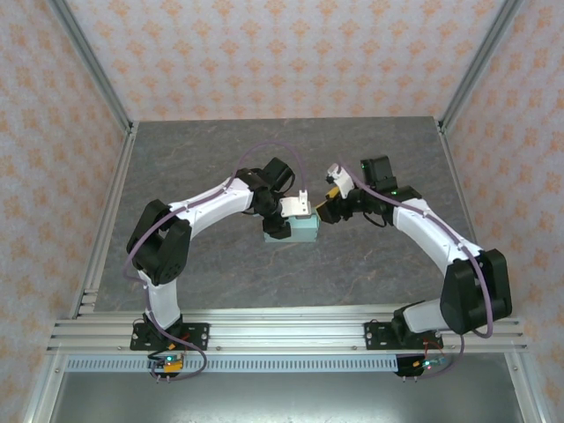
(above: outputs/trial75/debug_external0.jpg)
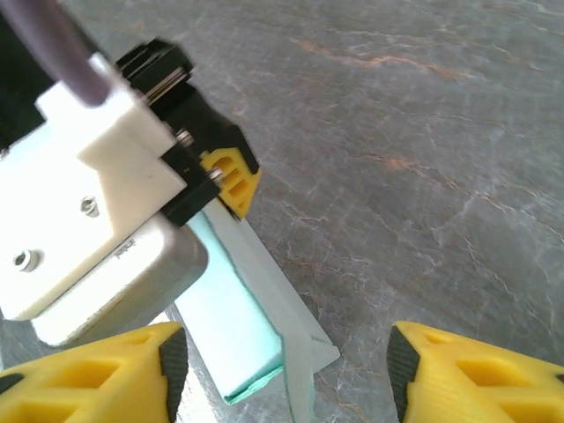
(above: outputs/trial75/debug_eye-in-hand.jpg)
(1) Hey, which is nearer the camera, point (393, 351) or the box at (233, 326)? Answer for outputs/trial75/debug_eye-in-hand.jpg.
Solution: point (393, 351)
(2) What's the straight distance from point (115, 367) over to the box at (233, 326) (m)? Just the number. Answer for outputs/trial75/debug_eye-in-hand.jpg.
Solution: 0.088
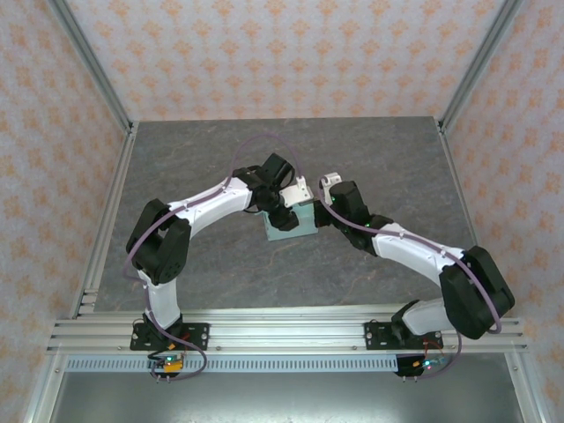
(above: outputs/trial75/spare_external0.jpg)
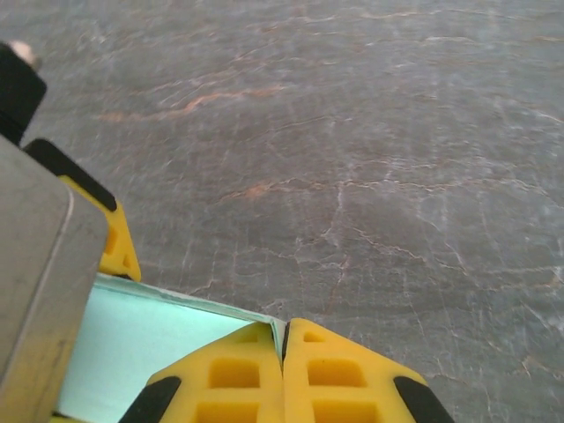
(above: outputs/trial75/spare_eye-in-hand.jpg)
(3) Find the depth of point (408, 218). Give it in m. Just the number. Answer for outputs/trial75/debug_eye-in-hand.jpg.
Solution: 0.255
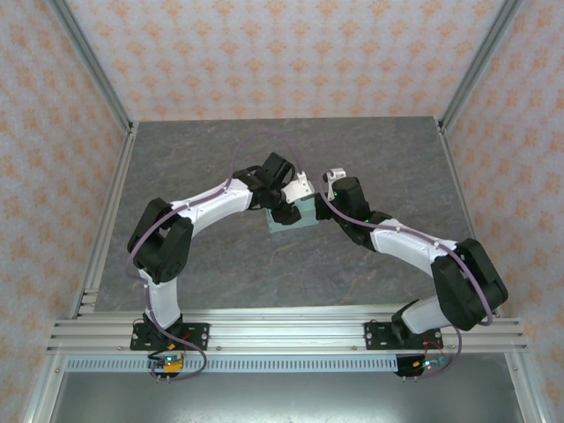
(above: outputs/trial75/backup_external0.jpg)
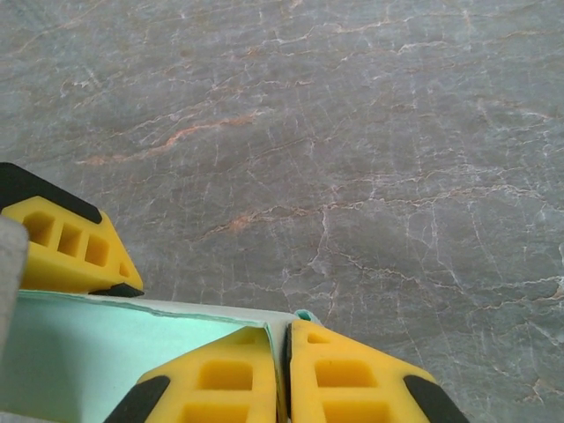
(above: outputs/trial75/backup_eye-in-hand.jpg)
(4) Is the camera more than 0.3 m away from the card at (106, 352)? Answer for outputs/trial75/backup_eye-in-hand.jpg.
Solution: No.
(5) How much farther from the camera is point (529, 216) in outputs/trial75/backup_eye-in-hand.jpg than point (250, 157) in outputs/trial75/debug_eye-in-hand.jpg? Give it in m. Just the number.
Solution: 0.036
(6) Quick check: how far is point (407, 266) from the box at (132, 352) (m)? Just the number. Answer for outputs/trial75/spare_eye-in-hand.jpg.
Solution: 0.164
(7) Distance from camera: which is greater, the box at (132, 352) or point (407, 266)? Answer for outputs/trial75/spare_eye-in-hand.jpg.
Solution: point (407, 266)
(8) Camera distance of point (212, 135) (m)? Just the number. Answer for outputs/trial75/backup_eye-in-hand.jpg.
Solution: 0.298
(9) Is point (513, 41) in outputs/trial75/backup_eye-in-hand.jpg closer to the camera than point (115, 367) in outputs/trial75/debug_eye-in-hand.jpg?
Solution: No.
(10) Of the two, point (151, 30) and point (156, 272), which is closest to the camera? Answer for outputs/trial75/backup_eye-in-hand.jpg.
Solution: point (156, 272)
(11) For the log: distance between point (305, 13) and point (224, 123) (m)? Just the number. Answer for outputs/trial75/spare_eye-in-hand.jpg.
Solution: 0.154
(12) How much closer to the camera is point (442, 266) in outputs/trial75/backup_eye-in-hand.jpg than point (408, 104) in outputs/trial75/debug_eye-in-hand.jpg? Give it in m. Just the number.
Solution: 0.090
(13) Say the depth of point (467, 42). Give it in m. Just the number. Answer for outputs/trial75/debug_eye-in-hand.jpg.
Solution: 0.306
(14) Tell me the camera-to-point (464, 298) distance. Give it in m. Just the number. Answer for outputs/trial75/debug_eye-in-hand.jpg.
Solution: 0.224
